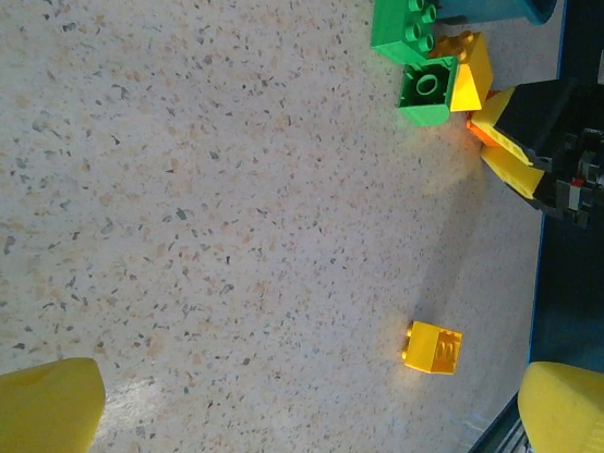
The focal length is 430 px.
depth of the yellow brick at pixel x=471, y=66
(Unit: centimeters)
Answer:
26.4cm.
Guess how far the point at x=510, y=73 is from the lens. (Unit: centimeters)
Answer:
42.4cm.
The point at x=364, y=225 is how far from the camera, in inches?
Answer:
9.8in.
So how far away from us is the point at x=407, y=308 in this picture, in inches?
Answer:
11.8in.
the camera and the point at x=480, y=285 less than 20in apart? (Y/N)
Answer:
Y.
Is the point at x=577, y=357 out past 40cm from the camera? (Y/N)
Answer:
Y.
